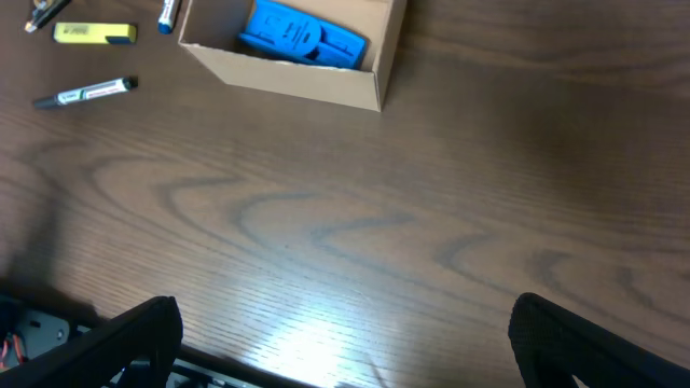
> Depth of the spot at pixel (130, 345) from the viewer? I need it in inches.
~3.0in
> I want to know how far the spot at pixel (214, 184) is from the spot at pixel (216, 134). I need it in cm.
~6.1cm
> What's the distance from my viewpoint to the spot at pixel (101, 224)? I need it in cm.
~42.6cm
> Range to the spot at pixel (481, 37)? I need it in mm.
~384mm
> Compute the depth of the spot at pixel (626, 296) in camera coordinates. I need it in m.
~0.336m
